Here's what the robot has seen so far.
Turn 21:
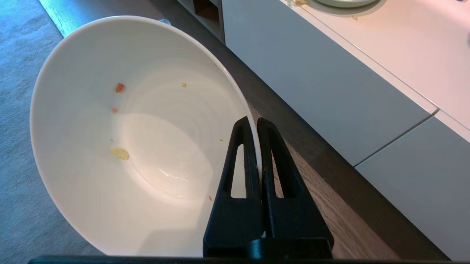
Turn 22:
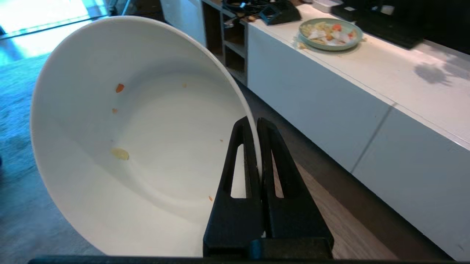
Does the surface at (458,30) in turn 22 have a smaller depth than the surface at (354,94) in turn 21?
No.
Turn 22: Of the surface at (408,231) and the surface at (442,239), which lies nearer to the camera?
The surface at (442,239).
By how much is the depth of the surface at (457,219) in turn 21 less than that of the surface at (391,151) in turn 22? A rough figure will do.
15 centimetres.
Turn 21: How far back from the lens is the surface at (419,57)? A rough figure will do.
42 centimetres.
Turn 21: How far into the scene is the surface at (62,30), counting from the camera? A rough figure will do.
105 centimetres.
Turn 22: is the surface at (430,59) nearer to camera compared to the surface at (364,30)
Yes.
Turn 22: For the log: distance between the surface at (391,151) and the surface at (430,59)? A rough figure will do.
31 centimetres.
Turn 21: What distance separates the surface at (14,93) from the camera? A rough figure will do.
90 centimetres.
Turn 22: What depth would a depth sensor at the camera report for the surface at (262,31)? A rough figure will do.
82 centimetres.
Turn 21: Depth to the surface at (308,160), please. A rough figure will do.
76 centimetres.
